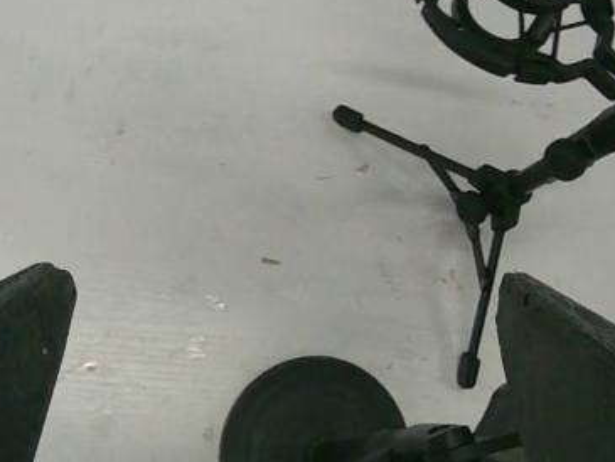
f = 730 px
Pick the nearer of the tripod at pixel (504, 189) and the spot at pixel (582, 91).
The tripod at pixel (504, 189)

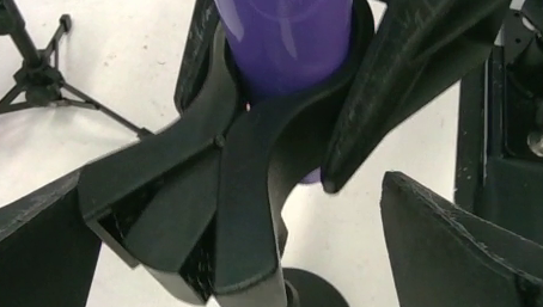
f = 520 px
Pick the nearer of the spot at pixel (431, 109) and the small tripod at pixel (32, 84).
The small tripod at pixel (32, 84)

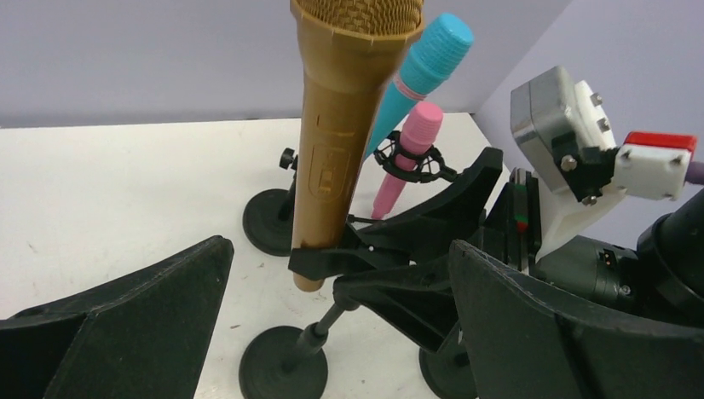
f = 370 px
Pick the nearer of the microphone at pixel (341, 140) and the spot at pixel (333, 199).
The microphone at pixel (341, 140)

